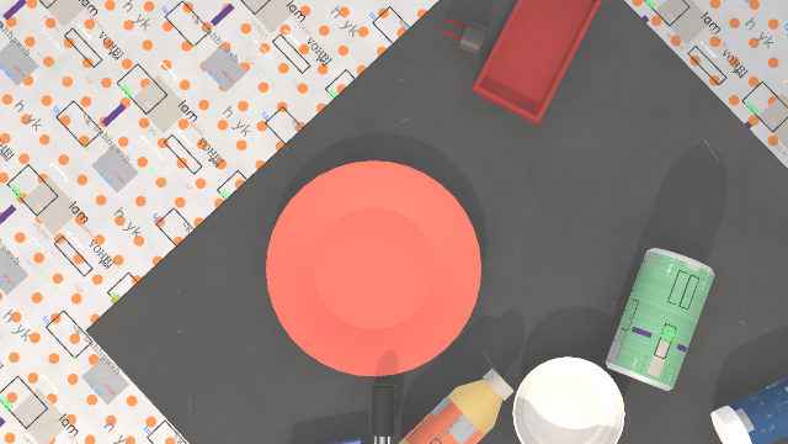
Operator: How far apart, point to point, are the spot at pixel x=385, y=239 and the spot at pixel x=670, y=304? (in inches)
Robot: 10.9in
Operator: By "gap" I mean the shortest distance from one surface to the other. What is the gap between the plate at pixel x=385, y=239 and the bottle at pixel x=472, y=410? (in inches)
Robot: 1.4in
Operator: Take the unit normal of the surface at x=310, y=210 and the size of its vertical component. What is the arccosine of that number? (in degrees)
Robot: 15 deg
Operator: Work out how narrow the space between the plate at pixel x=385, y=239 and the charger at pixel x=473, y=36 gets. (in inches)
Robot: 5.1in
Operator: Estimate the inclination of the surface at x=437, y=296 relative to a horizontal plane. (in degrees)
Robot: 21 deg
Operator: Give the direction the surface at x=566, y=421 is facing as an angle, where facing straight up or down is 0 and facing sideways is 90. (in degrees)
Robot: 0 deg
